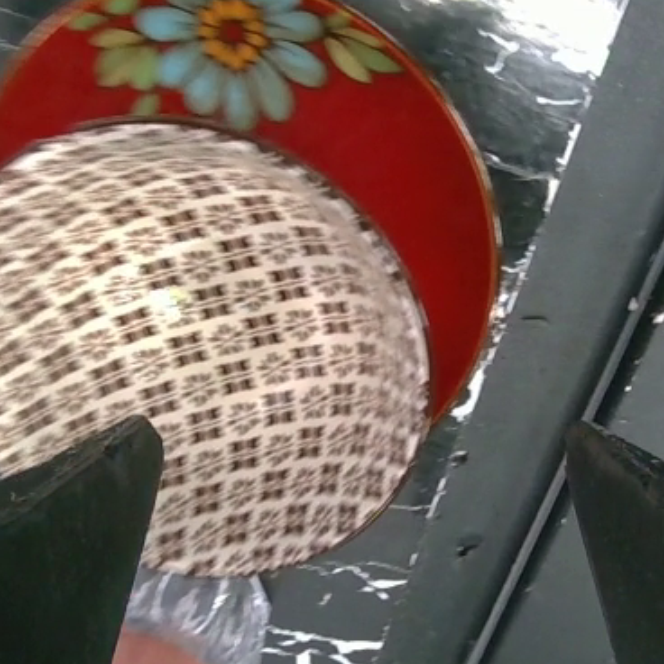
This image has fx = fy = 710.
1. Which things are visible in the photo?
The photo shows a cream and brown patterned bowl, a red plate with a flower design, some clear crinkled plastic, part of a pinkish-orange object, a dark worn surface and two dark gripper fingers.
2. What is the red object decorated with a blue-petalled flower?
It appears to be a round plate or shallow dish.
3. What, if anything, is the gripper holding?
The gripper does not appear to be holding anything, as its two fingers are apart with nothing gripped between them.
4. What is the remaining forward travel for the fingers to reach the red floral plate at (336, 103)? Reply in plain English.
9.2 cm forward.
5. distance from fingertips to the cream-gold patterned bowl at (174, 365)? Reply in plain English.
About 4.5 cm.
6. Q: lateral offset of the red floral plate at (336, 103) from the end effector's fingertips. Reply in plain English.
It's 0.9 cm left.
